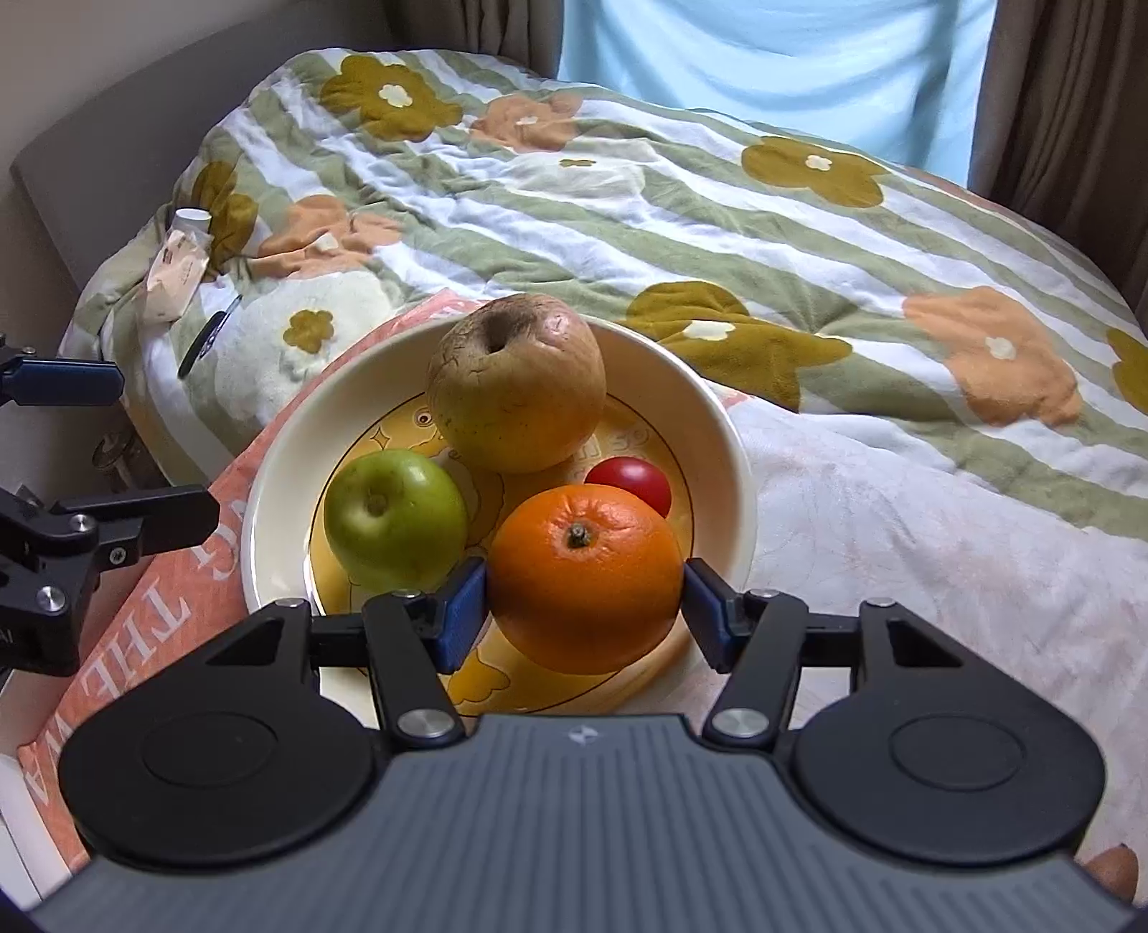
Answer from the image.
Once the picture is given a quarter turn to the right, is the crumpled paper packet at (176, 273) positioned lower or higher than the green apple at (395, 521)?
higher
If a ripple spread out evenly in all directions from the camera, which object would it pass first, the crumpled paper packet at (176, 273) or the wrinkled brownish apple at (517, 381)?
the wrinkled brownish apple
Turn this photo 90° to the right: does the green apple at (395, 521) end up below or above the crumpled paper packet at (176, 273)?
below
If something moved straight from the lens to each object at the same pace, which trip, to the green apple at (395, 521) or the crumpled paper packet at (176, 273), would be quicker?
the green apple
